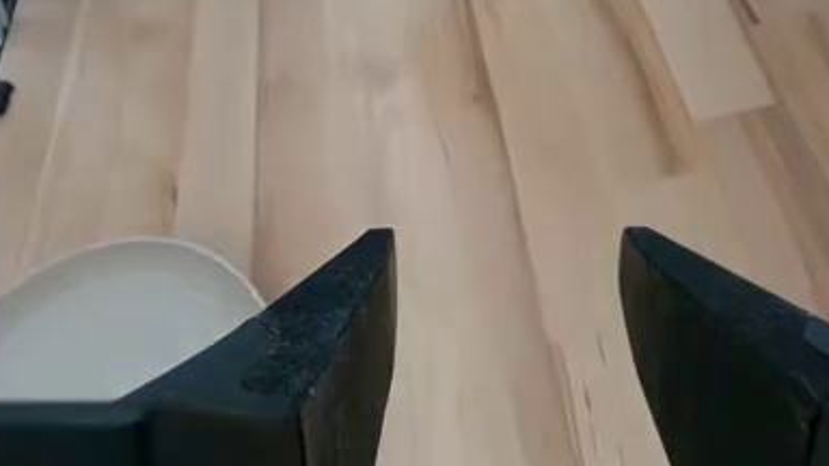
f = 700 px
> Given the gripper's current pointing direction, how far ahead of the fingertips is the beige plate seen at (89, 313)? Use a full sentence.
Along the tool axis, the beige plate seen at (89, 313) sits beyond the tool tip by 20.8 cm.
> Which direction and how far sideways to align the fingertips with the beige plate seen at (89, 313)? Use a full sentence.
The side offset from the fingertips to the beige plate seen at (89, 313) works out to 19.8 cm left.
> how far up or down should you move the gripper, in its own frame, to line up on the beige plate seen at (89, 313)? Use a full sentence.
Aligning the fingers with the beige plate seen at (89, 313), as seen in the wrist camera, takes a vertical move of 15.7 cm down.
